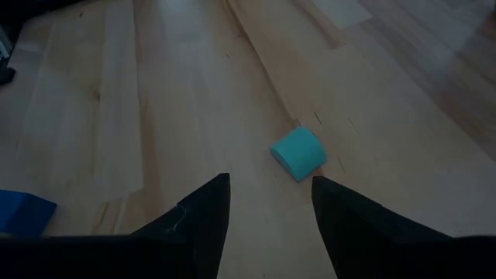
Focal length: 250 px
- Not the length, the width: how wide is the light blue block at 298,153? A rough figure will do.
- Probably around 3 centimeters.
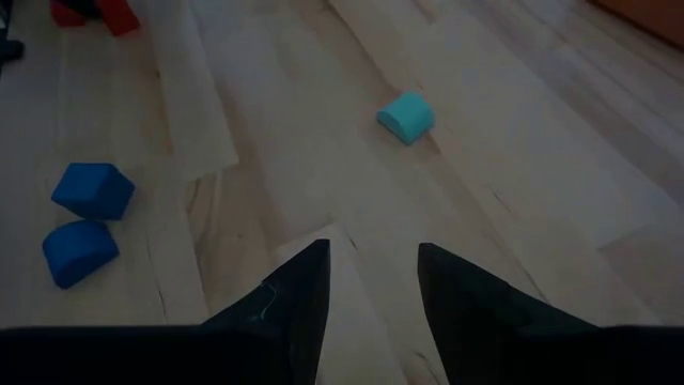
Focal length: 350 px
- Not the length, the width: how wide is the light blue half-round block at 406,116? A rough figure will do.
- Probably around 3 centimeters.
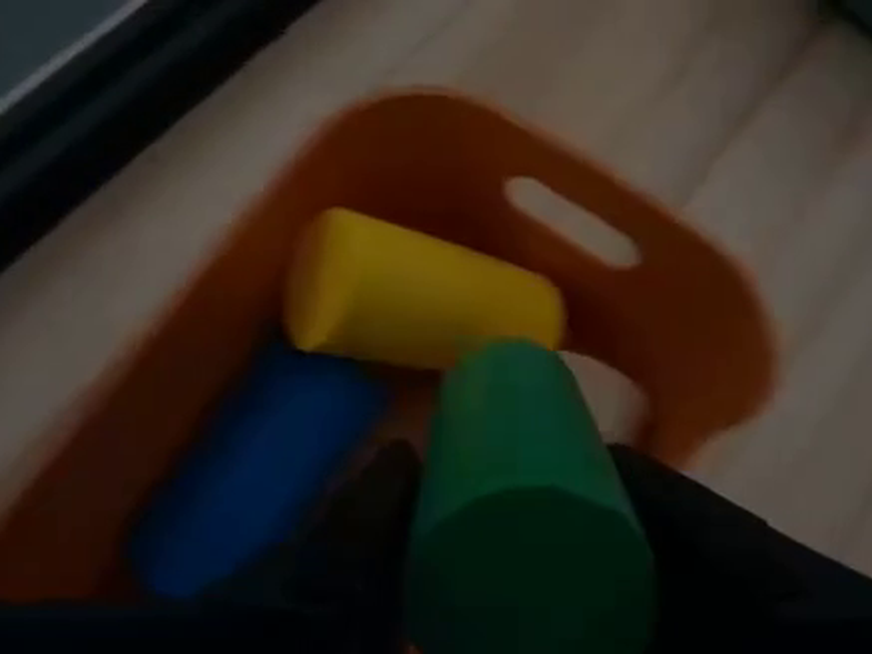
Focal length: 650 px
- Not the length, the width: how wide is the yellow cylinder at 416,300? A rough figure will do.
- Probably around 3 centimeters.
